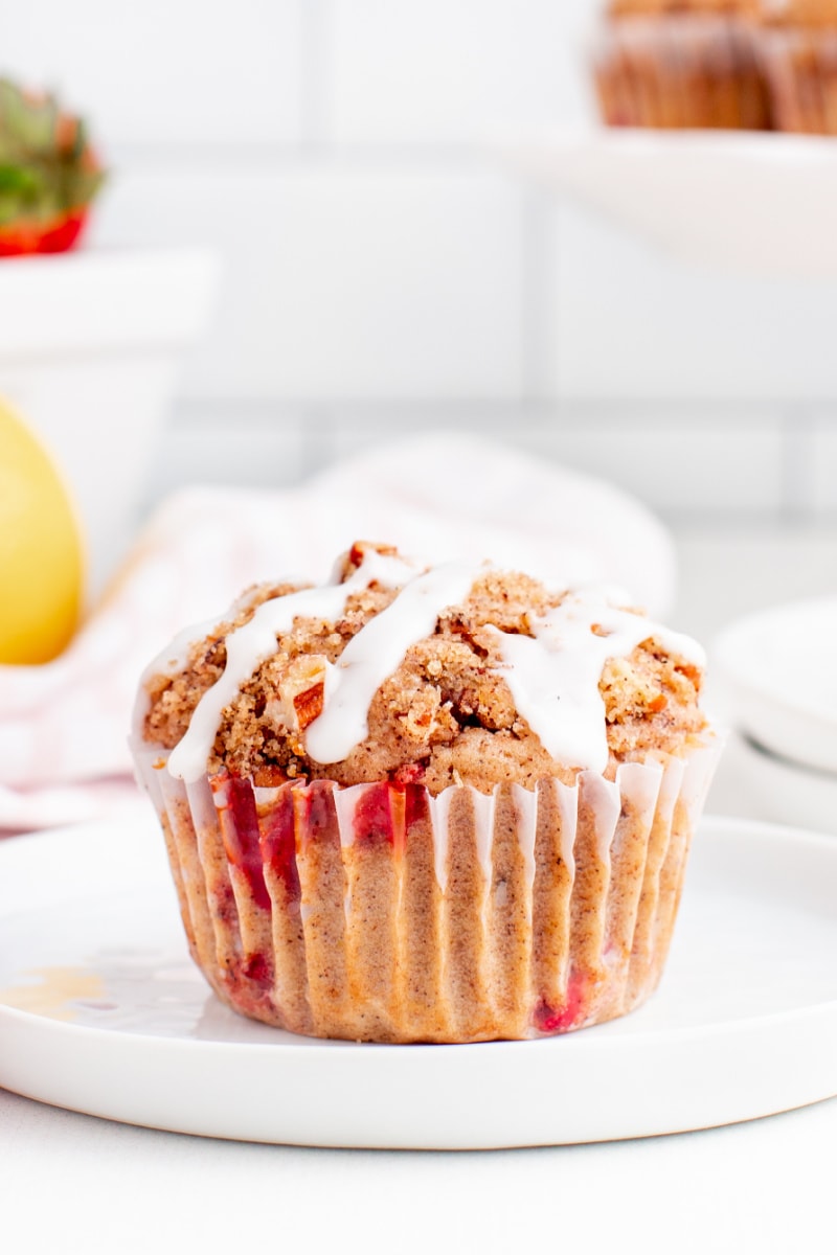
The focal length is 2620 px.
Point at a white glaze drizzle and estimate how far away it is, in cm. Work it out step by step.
Position in the image: (413, 617)
Opposite edges: (168, 663), (699, 652)
Apparent size = sqrt((699 - 168)^2 + (663 - 652)^2) = 531 px
Real size ≈ 6.7 cm
Distance = focal length * real size / apparent size = 2620 * 6.7 / 531 = 33.1 cm
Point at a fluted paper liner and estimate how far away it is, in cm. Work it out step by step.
Position in the image: (430, 897)
Opposite edges: (180, 903), (681, 887)
Apparent size = sqrt((681 - 180)^2 + (903 - 887)^2) = 501 px
Real size ≈ 6.3 cm
Distance = focal length * real size / apparent size = 2620 * 6.3 / 501 = 32.9 cm
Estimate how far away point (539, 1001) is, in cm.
32.8
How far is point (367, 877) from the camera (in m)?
0.325
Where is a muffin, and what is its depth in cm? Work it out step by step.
Position in the image: (428, 798)
Opposite edges: (146, 789), (699, 808)
Apparent size = sqrt((699 - 146)^2 + (808 - 789)^2) = 553 px
Real size ≈ 6.9 cm
Distance = focal length * real size / apparent size = 2620 * 6.9 / 553 = 32.7 cm
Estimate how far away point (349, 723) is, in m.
0.319
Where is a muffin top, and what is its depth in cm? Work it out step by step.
Position in the image: (423, 683)
Opposite edges: (142, 688), (699, 672)
Apparent size = sqrt((699 - 142)^2 + (688 - 672)^2) = 557 px
Real size ≈ 7.0 cm
Distance = focal length * real size / apparent size = 2620 * 7.0 / 557 = 32.9 cm
